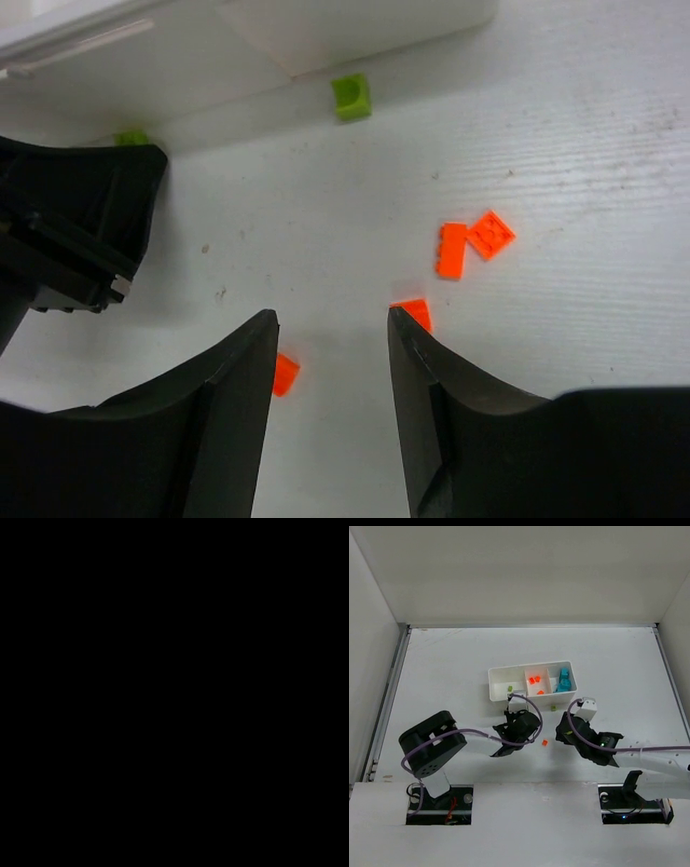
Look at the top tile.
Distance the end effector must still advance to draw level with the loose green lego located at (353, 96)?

roughly 10.8 cm

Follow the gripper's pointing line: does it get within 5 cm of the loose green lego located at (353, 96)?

yes

